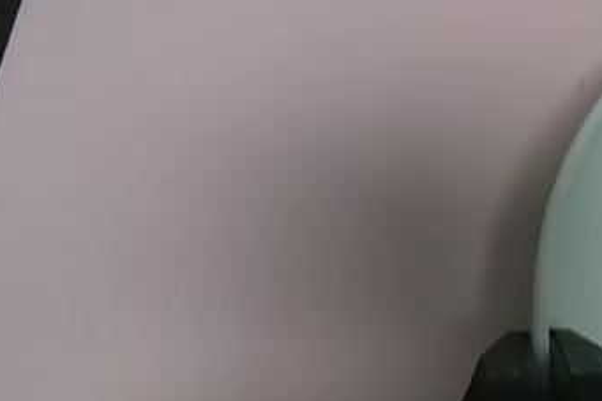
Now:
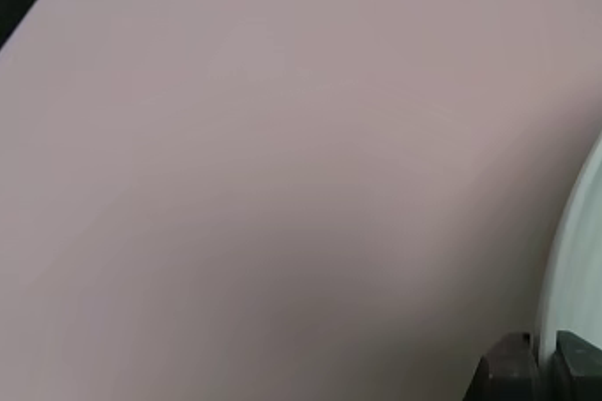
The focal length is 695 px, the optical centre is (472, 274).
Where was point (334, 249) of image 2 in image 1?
[446, 308]
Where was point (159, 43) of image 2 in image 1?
[169, 81]
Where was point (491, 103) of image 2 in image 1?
out of view
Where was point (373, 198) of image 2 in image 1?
[480, 227]
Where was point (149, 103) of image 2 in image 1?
[175, 165]
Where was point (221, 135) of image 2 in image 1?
[271, 186]
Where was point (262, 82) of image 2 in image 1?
[305, 101]
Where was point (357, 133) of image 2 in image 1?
[440, 142]
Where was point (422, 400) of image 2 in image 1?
out of view
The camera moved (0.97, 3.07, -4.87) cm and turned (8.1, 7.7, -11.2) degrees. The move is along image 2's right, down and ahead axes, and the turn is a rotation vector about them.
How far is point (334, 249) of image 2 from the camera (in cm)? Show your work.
Same point in image 1: (446, 308)
Lens distortion: small
Corrected for the turn = (446, 308) rotated by (-8.1, -7.7, 11.2) degrees = (334, 393)
Shift in y = 393 - 249 = 144 px
Pixels from centre = 393 - 274 = 119 px
Depth = (focal length × move down - pixels from centre × move ahead) / shift = (695 × 3.07 - 119 × (-4.87)) / 144 = (2133.65 - (-579.53)) / 144 = 2713.18 / 144 = 18.8 cm
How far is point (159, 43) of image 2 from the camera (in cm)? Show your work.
Same point in image 1: (169, 81)
Lens distortion: small
Corrected for the turn = (169, 81) rotated by (-8.1, -7.7, 11.2) degrees = (101, 108)
Shift in y = 108 - 43 = 65 px
Pixels from centre = 108 - 274 = -166 px
Depth = (focal length × move down - pixels from centre × move ahead) / shift = (695 × 3.07 - (-166) × (-4.87)) / 65 = (2133.65 - 808.42) / 65 = 1325.23 / 65 = 20.4 cm
